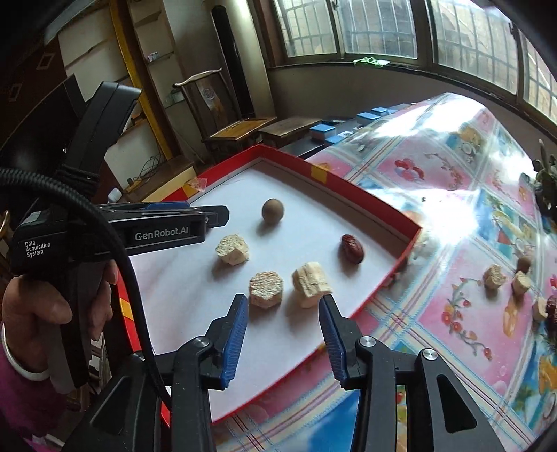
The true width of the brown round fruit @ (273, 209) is 2.2 centimetres.
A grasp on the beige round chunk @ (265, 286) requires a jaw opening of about 2.6 centimetres.
